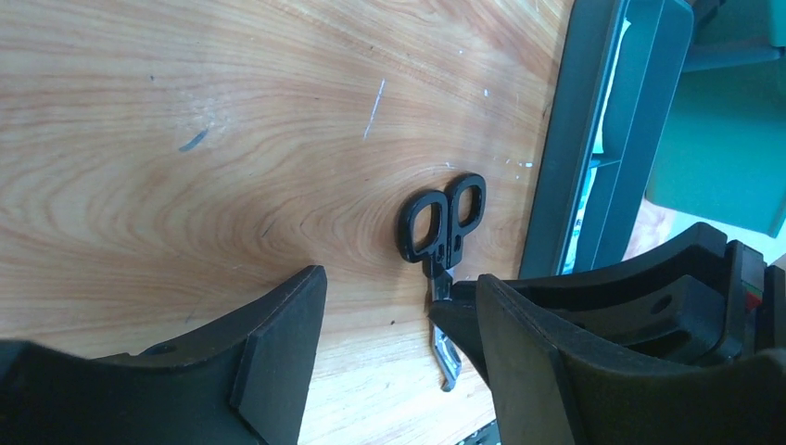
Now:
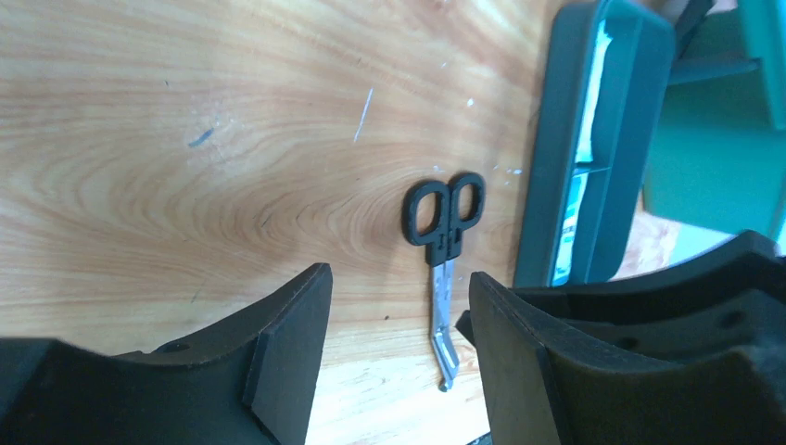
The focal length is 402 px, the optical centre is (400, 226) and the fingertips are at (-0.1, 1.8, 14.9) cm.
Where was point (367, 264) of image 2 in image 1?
[374, 269]
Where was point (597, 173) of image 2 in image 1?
[607, 167]
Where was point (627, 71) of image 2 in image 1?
[644, 57]
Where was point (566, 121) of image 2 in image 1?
[583, 113]
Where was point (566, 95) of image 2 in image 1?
[585, 85]
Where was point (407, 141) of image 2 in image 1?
[419, 137]
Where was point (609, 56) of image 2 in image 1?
[626, 40]
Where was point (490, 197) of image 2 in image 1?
[501, 193]
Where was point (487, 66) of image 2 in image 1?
[504, 52]
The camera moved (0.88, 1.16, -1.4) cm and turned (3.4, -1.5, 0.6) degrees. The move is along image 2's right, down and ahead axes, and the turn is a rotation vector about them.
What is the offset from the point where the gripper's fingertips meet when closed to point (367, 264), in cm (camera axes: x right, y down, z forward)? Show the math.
Same point in image 1: (374, 269)
Lens distortion: small
With the camera's turn undone = (374, 269) rotated by (-3.4, 1.5, -0.6) degrees = (385, 293)
Parallax in y = 293 - 264 = 29 px
Pixels from centre = 293 - 226 = 67 px
Depth = (focal length * move down - pixels from centre * move ahead) / parallax = (402 * 1.16 - 67 * (-1.4)) / 29 = (466.32 - (-93.8)) / 29 = 560.12 / 29 = 19.3 cm
Right of the camera = (x - centre x) * depth / focal length = (367 - 400) * 19.3 / 402 = -1.6 cm
Down from the camera = (y - centre y) * depth / focal length = (264 - 226) * 19.3 / 402 = 1.8 cm
Offset = (right, down, depth) - fingertips = (-1.6, 1.8, 19.3) - (-0.1, 1.8, 14.9) = (-1.5, 0.0, 4.4) cm
Between the fingers? no
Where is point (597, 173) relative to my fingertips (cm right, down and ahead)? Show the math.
Same point in image 1: (607, 167)
Lens distortion: small
With the camera's turn undone = (607, 167) rotated by (-3.4, 1.5, -0.6) degrees = (618, 188)
Parallax in x = 618 - 597 = 21 px
Pixels from centre = 618 - 400 = 218 px
Depth = (focal length * move right - pixels from centre * move ahead) / parallax = (402 * 0.88 - 218 * (-1.4)) / 21 = (353.76 - (-305.2)) / 21 = 658.96 / 21 = 31.4 cm
Right of the camera ~ 15.6 cm
Down from the camera ~ -4.2 cm
Offset = (right, down, depth) - fingertips = (15.6, -4.2, 31.4) - (-0.1, 1.8, 14.9) = (15.7, -6.0, 16.5) cm
Between the fingers? no
